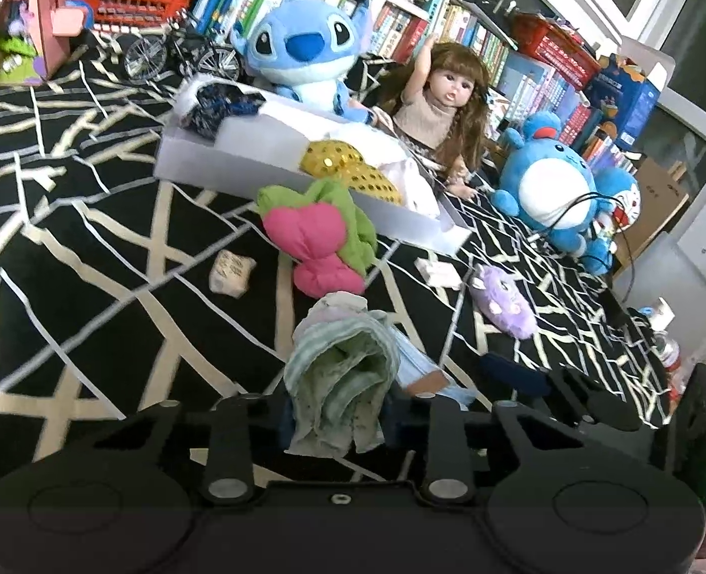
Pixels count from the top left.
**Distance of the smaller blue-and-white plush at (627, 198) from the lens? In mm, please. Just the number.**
661

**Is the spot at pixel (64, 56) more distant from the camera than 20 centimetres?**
yes

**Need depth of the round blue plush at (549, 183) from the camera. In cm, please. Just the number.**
60.1

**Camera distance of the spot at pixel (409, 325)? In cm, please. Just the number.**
27.2

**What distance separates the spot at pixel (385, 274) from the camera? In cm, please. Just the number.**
30.5

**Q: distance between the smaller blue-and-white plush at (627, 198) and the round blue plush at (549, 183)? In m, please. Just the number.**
0.264

